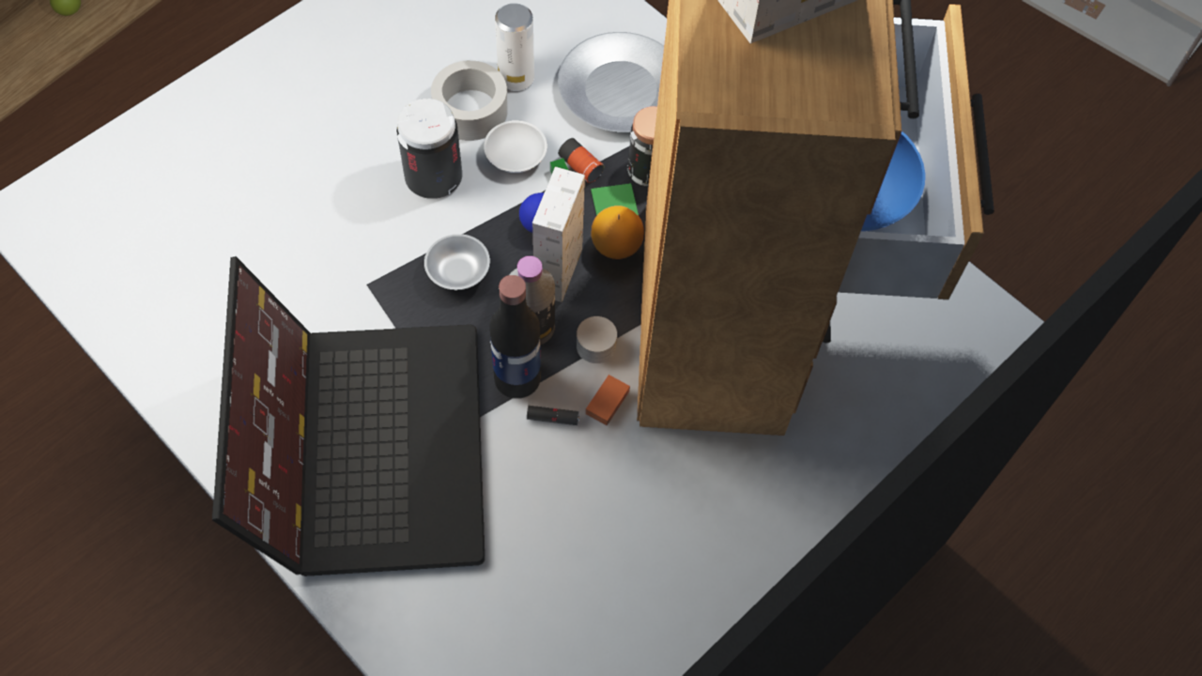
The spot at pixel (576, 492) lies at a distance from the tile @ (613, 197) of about 0.4 m.
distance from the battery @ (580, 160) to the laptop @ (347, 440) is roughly 0.5 m
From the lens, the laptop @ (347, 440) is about 1.6 m away.
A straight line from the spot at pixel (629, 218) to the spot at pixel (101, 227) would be 0.7 m long.
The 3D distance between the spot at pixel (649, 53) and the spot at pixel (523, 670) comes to 0.9 m.
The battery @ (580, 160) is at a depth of 1.8 m.
